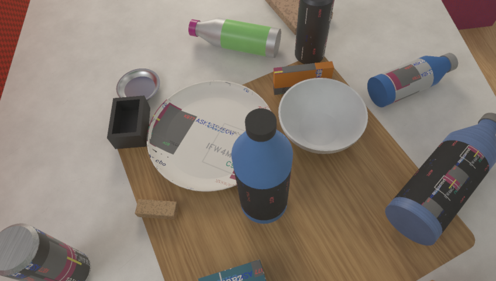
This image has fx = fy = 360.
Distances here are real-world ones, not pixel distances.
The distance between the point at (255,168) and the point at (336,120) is 25.5 cm.
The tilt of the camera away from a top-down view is 30 degrees.
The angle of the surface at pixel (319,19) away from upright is 0 degrees.
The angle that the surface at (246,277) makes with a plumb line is 90 degrees.
